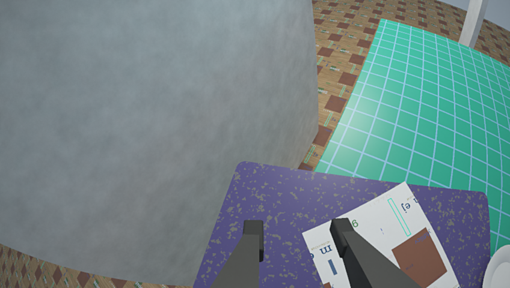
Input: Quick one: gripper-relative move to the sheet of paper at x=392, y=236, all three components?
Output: Right 0.196 m; down 0.153 m; forward 0.133 m.
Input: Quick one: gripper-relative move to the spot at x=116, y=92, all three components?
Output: Left 0.265 m; up 0.063 m; forward 0.231 m.
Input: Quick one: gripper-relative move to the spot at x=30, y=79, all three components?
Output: Left 0.340 m; up 0.109 m; forward 0.102 m.
